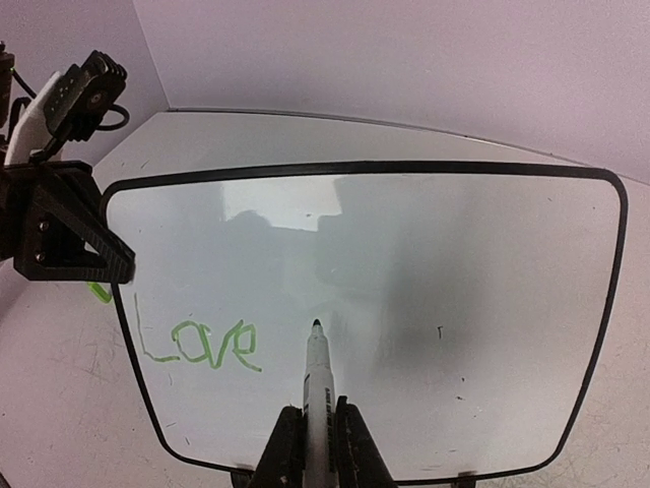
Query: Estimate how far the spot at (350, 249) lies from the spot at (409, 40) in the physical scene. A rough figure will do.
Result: 456 mm
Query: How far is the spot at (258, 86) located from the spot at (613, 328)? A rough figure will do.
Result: 702 mm
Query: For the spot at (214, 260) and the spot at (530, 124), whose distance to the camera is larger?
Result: the spot at (530, 124)
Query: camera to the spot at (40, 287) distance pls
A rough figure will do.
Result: 408 mm
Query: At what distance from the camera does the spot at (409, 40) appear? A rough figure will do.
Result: 463 mm
